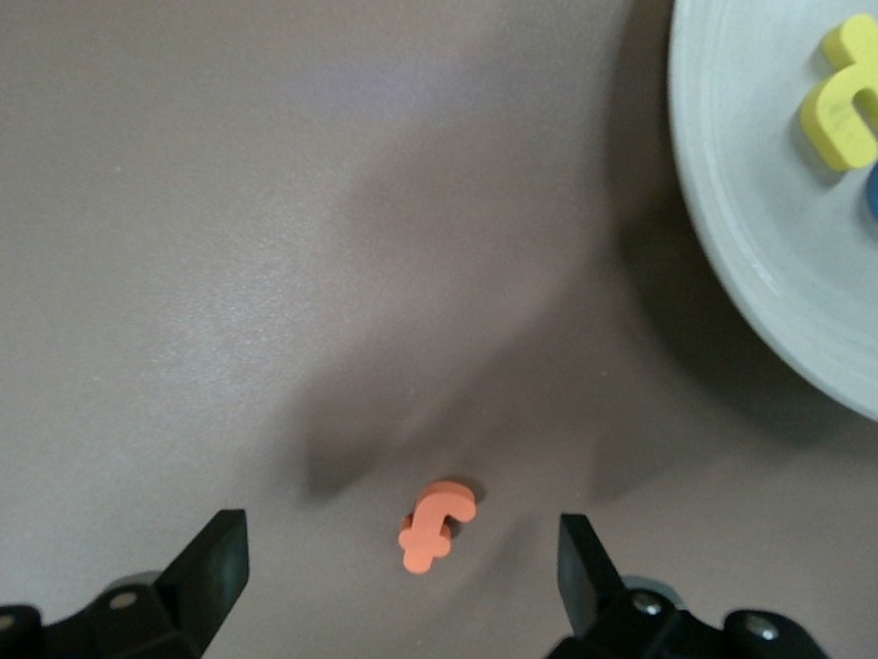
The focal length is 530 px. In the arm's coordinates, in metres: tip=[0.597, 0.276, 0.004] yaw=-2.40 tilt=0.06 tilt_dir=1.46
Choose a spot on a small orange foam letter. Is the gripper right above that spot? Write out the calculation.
Small orange foam letter: at (425, 536)
Going straight down, the gripper lands at: (408, 519)
Gap right in the picture ≈ 0.005 m
Gap up in the picture ≈ -0.006 m
Picture right, in the arm's axes = (cos(yaw), sin(yaw)) = (cos(-2.40), sin(-2.40)) = (-0.737, -0.675)
Picture up, in the arm's axes = (-sin(yaw), cos(yaw)) = (0.675, -0.737)
Move = gap right × picture right + gap up × picture up = 0.005 × (-0.737, -0.675) + (-0.006) × (0.675, -0.737) = (-0.008, 0.001) m
New position = tip + move = (0.597, 0.276) + (-0.008, 0.001) = (0.589, 0.277) m
Distance to move = √((-0.008)² + 0.001²) = 0.008 m
Lined up (within 0.02 m)? 0.008 < 0.02, so yes
